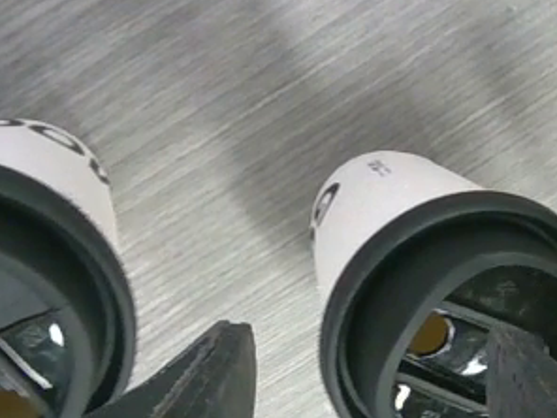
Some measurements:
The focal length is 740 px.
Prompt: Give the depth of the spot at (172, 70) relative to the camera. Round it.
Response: 28 cm

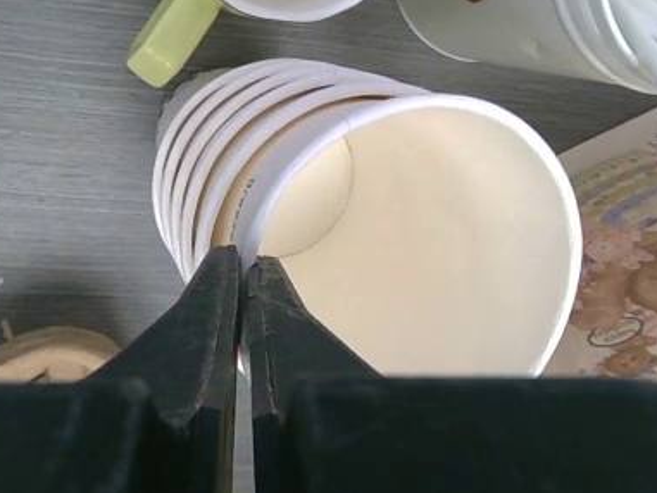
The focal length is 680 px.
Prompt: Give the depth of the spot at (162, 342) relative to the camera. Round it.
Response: 9 cm

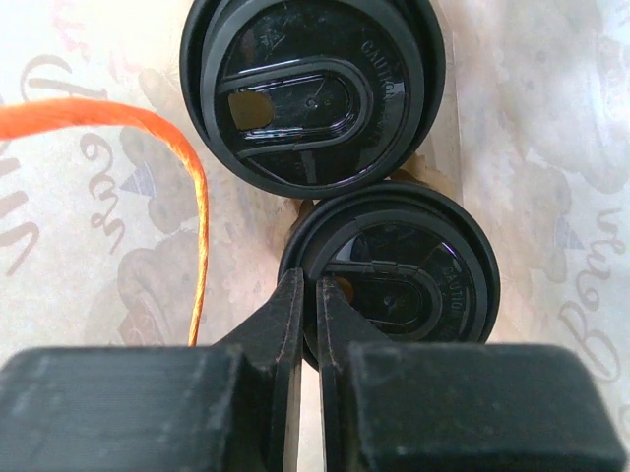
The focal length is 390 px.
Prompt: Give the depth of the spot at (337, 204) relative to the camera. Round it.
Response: 14 cm

